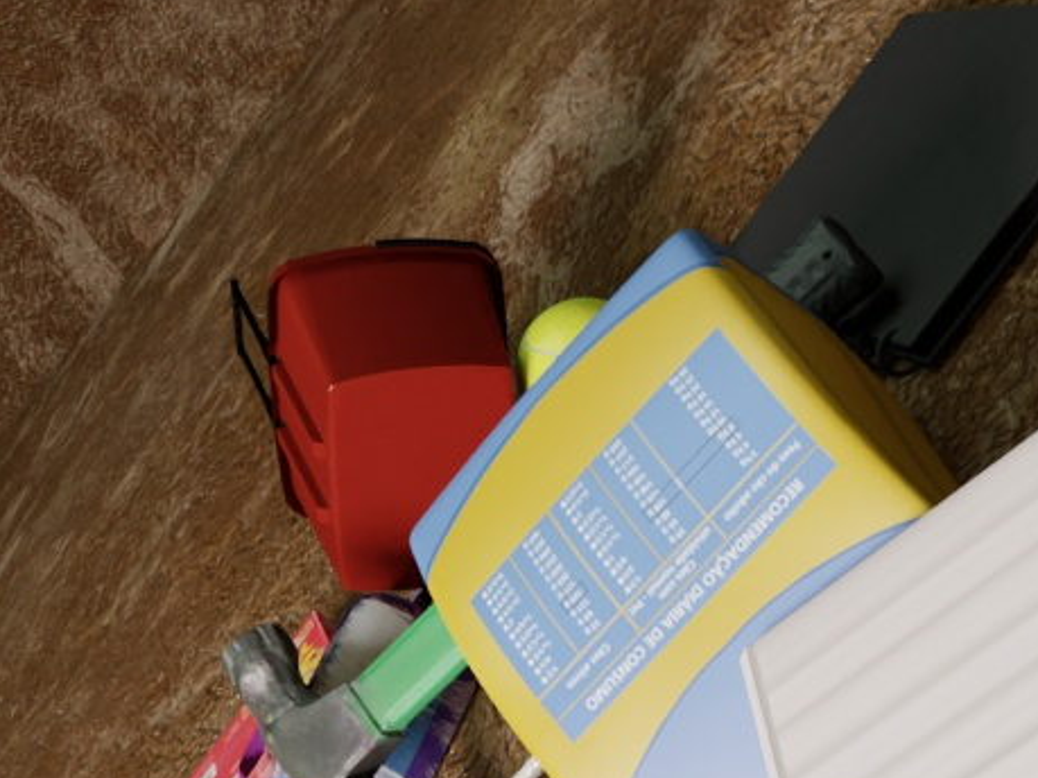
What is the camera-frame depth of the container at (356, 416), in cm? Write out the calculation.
Edge pixels: (379, 241), (379, 592)
Actual size across the view ~ 17.4 cm
Apparent size = 592 - 241 = 351 px
Focal length ~ 2080 px
Distance from the camera = focal length * actual size / apparent size = 2080 * 17.4 / 351 = 103.1 cm
